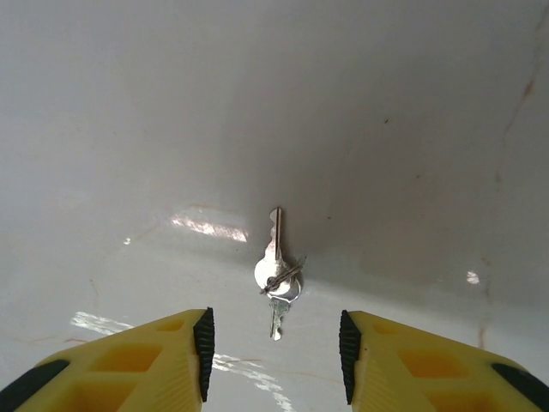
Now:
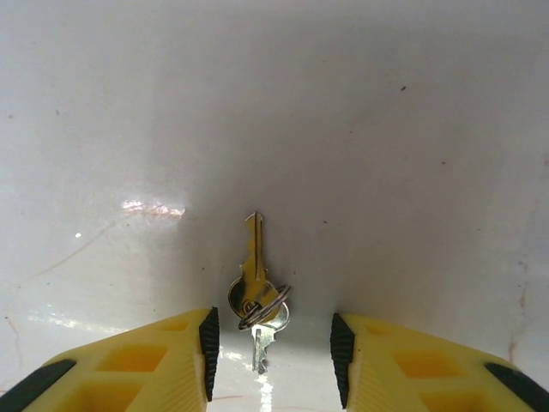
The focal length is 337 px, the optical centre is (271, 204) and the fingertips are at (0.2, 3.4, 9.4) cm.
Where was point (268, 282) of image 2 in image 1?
[284, 263]
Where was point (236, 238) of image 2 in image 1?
[261, 227]
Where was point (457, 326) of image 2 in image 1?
[437, 313]
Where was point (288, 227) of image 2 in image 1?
[301, 220]
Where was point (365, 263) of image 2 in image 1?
[361, 252]
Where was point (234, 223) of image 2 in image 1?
[261, 215]
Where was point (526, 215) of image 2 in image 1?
[485, 220]
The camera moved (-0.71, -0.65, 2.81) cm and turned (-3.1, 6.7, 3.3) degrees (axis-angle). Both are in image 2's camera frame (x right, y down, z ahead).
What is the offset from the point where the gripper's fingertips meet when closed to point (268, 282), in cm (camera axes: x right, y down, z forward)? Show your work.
In image 1: (284, 263)
Lens distortion: small
Corrected for the turn = (284, 263) rotated by (3.1, -6.7, -3.3) degrees = (247, 245)
Disparity in y = 245 - 282 = -37 px
Pixels from centre = 245 - 204 = 41 px
Depth = (focal length · move down - pixels from centre · move ahead) / disparity = (337 · (-0.65) - 41 · 2.81) / (-37) = (-219.05 - 115.21) / (-37) = -334.26 / (-37) = 9.0 cm
Right of the camera = (x - centre x) · depth / focal length = (268 - 271) · 9.0 / 337 = -0.1 cm
Down from the camera = (y - centre y) · depth / focal length = (282 - 204) · 9.0 / 337 = 2.1 cm
From the fingertips = (right, down, depth) - fingertips = (-0.1, 2.1, 9.0) - (0.2, 3.4, 9.4) = (-0.3, -1.3, -0.4) cm
Would the fingertips close on that exact spot? maybe
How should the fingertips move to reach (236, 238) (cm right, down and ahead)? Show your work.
In image 1: (261, 227)
Lens distortion: small
Corrected for the turn = (261, 227) rotated by (3.1, -6.7, -3.3) degrees = (222, 211)
Disparity in y = 211 - 238 = -27 px
Pixels from centre = 211 - 204 = 7 px
Depth = (focal length · move down - pixels from centre · move ahead) / disparity = (337 · (-0.65) - 7 · 2.81) / (-27) = (-219.05 - 19.67) / (-27) = -238.72 / (-27) = 8.8 cm
Right of the camera = (x - centre x) · depth / focal length = (236 - 271) · 8.8 / 337 = -0.9 cm
Down from the camera = (y - centre y) · depth / focal length = (238 - 204) · 8.8 / 337 = 0.9 cm
From the fingertips = (right, down, depth) - fingertips = (-0.9, 0.9, 8.8) - (0.2, 3.4, 9.4) = (-1.1, -2.5, -0.6) cm
Would the fingertips close on that exact spot? no
